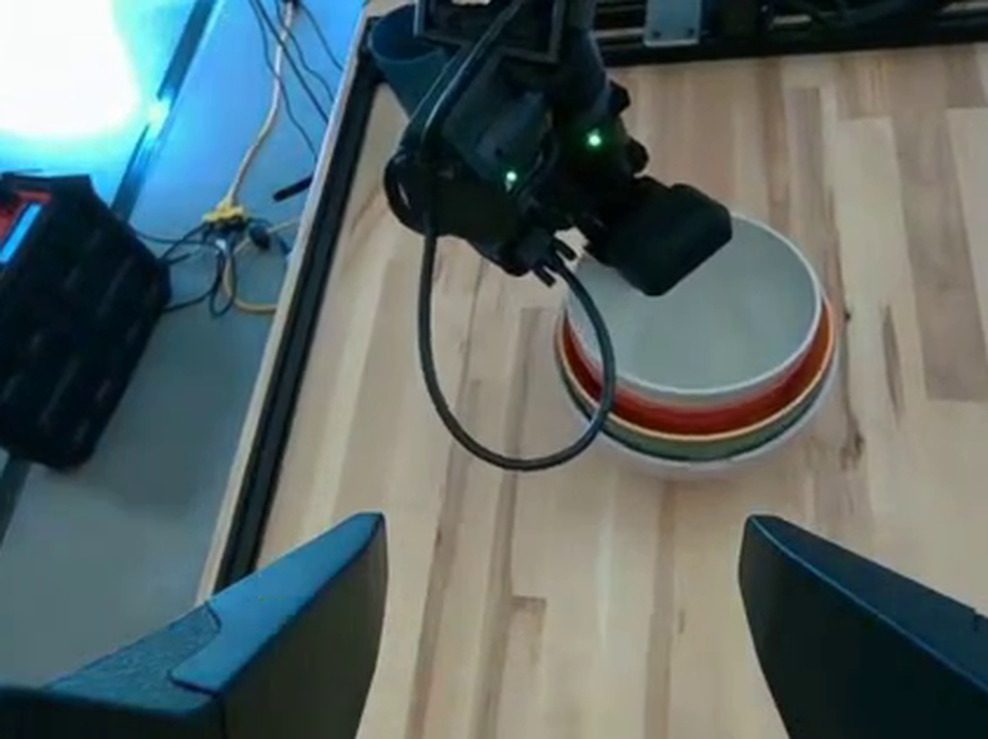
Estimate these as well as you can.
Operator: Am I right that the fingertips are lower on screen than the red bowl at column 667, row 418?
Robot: yes
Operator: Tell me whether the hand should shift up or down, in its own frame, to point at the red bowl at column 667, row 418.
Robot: down
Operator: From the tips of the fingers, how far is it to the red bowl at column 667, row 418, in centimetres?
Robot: 36.5 cm
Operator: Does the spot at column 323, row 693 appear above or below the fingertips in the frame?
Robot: below
